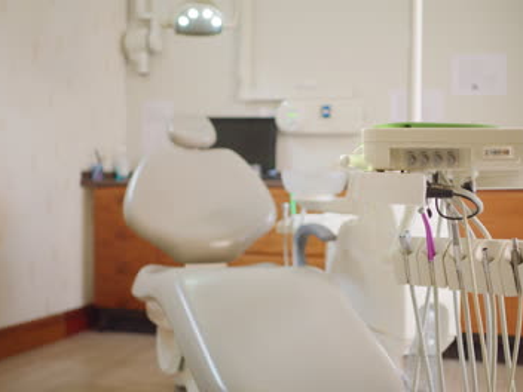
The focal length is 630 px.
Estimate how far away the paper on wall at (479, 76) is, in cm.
348.0
